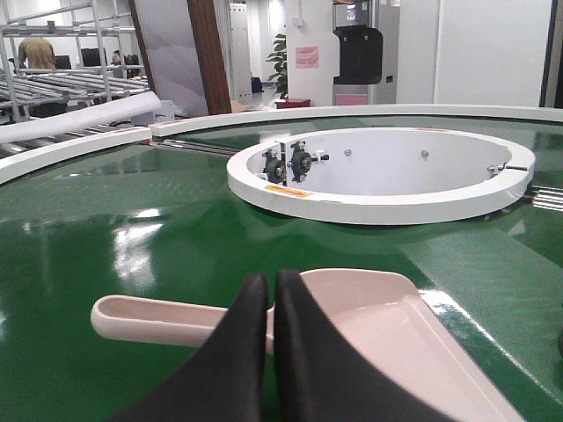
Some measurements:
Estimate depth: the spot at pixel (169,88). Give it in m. 2.202 metres
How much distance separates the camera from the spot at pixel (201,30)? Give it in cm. 191.0 centimetres
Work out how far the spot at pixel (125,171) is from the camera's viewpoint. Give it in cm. 100.5 centimetres
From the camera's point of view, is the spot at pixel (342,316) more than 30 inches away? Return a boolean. false
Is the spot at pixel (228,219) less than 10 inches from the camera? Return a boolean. false
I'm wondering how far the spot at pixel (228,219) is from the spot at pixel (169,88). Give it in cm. 166.9 centimetres
